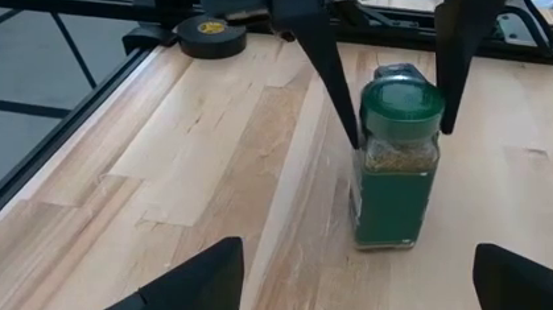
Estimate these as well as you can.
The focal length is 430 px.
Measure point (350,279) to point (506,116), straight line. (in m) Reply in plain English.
The actual distance between point (350,279) and point (506,116) is close to 0.251 m.
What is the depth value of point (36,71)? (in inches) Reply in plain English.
Point (36,71) has a depth from the camera of 89.3 in.
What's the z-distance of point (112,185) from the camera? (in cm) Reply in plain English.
Point (112,185) sits 33.4 cm from the camera.
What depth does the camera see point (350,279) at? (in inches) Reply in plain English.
Along the camera's viewing axis, point (350,279) is 10.3 in out.
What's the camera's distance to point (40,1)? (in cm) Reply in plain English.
Point (40,1) has a depth from the camera of 59.2 cm.
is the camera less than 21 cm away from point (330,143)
no
